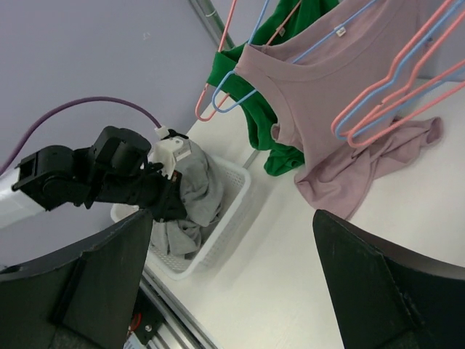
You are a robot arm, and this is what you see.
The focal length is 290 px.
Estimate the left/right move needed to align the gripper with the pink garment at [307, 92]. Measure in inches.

4.3 in to the right or so.

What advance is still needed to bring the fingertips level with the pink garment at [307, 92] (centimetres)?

Estimated 28.6 cm.

